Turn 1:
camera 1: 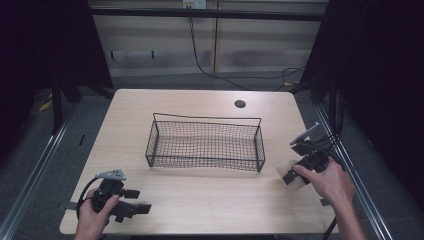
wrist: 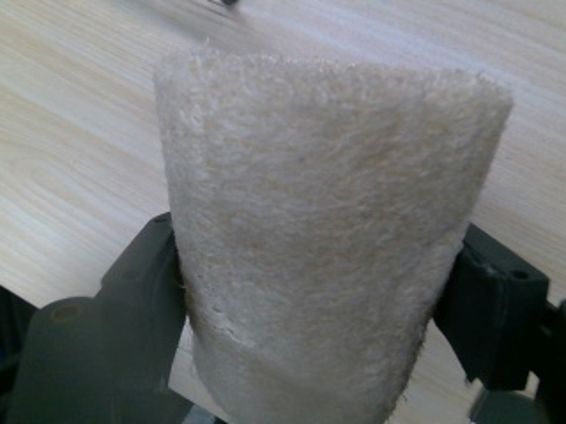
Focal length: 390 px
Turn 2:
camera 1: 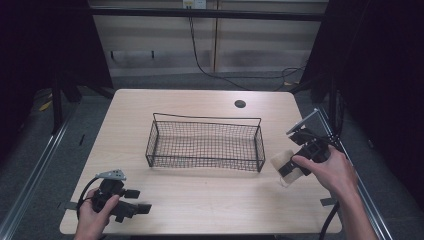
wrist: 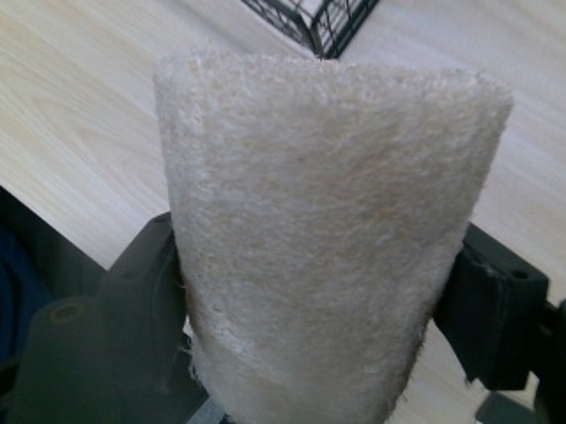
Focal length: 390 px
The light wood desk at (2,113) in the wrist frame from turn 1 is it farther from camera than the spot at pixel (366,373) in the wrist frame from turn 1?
yes
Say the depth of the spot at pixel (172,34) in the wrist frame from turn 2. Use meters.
I'd estimate 0.229 m.
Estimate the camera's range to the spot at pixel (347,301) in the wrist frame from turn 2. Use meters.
It's roughly 0.067 m from the lens.
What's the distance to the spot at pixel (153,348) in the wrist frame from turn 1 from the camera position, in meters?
About 0.070 m.
